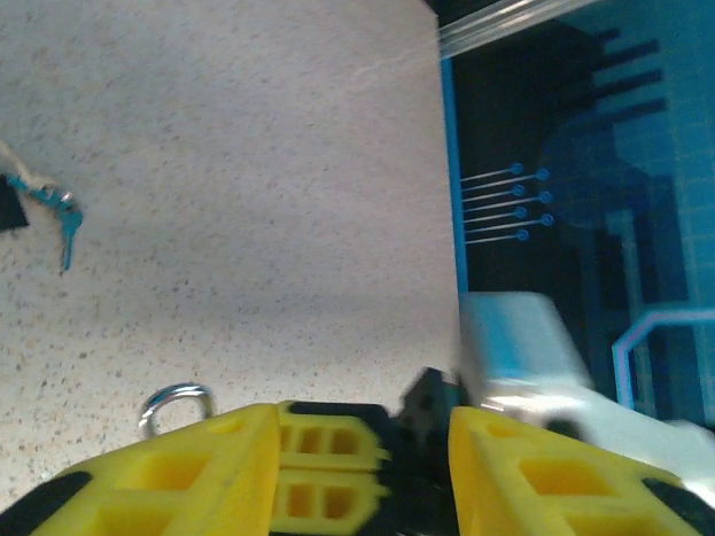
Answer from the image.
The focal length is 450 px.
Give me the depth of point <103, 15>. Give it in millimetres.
Roughly 285 mm.

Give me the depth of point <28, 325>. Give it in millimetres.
Roughly 235 mm.

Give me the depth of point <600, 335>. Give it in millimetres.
Roughly 637 mm.

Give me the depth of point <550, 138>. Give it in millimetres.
Roughly 697 mm.

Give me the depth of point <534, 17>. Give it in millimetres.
Roughly 709 mm.

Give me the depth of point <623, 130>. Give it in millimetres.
Roughly 637 mm.

